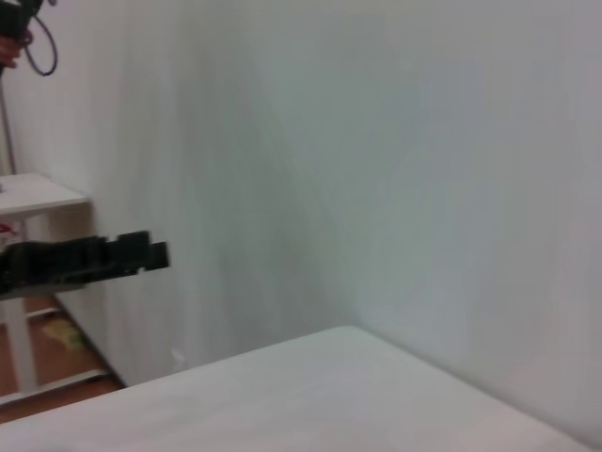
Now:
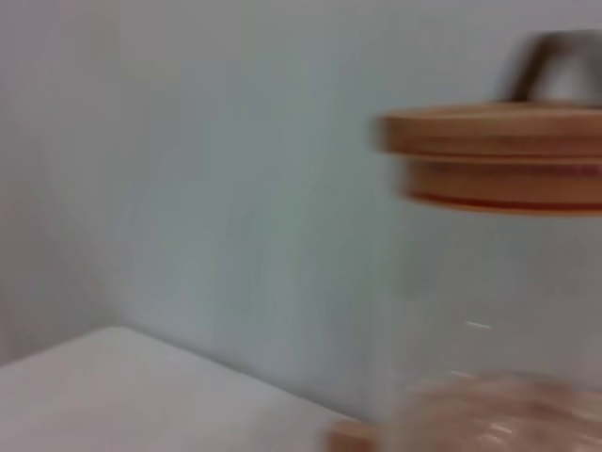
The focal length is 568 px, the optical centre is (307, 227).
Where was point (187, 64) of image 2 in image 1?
[471, 52]
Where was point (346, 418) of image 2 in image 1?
out of view
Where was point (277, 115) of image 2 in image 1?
[589, 108]
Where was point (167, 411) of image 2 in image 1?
[418, 425]
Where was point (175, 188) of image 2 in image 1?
[434, 186]
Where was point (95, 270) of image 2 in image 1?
[328, 264]
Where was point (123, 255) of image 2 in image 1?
[362, 252]
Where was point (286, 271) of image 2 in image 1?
[573, 291]
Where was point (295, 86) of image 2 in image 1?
out of view
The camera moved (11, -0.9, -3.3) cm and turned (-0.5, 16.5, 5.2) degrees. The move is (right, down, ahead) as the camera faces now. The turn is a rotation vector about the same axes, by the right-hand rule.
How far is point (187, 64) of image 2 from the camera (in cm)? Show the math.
In image 1: (471, 52)
Lens distortion: small
Without the rotation = (471, 52) rotated by (0.5, -16.5, -5.2) degrees = (287, 46)
Disparity in x = 287 - 187 = 100 px
Pixels from centre = 287 - 307 = -20 px
Depth = (focal length * move right - pixels from centre * move ahead) / disparity = (568 * 11 - (-20) * (-3.3)) / 100 = (6248 - 66) / 100 = 6182 / 100 = 61.8 cm
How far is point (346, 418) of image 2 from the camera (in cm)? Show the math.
In image 1: out of view, so can't triangulate
Estimated depth ~ 58.8 cm
